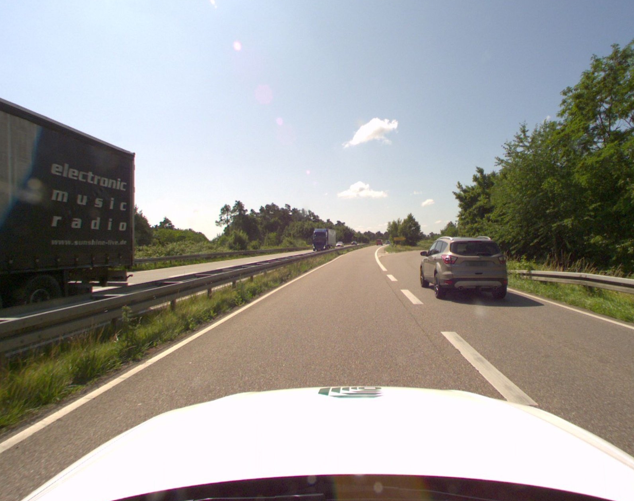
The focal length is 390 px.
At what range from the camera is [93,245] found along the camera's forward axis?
30.2ft

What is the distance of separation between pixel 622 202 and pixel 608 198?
690cm

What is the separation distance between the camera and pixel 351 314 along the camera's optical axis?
8340 mm

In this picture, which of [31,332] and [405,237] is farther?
[405,237]

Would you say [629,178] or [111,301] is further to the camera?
[629,178]

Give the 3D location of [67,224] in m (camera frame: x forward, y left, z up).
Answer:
(8.33, 5.07, 0.54)

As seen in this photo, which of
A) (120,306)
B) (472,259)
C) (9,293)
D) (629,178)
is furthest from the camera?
(629,178)

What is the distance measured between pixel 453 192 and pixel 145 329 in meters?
30.4

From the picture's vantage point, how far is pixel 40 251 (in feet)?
25.1

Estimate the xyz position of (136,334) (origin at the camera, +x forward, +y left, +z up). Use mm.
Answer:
(5915, 2617, -1211)

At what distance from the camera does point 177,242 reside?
32648 mm

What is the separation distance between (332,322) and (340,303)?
237cm

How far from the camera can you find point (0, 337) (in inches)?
164

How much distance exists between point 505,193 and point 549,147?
406 cm

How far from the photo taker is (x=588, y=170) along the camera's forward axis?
67.0ft

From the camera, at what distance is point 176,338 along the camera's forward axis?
21.8 feet

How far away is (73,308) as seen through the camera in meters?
6.15

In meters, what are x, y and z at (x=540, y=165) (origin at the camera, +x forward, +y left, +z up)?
(22.92, -14.04, 5.20)

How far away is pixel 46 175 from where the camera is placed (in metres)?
7.76

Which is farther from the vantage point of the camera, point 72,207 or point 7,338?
point 72,207

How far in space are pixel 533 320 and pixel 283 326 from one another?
481 cm

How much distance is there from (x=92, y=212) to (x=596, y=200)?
1037 inches

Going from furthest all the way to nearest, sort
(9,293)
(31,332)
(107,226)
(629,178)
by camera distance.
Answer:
(629,178) > (107,226) > (9,293) > (31,332)
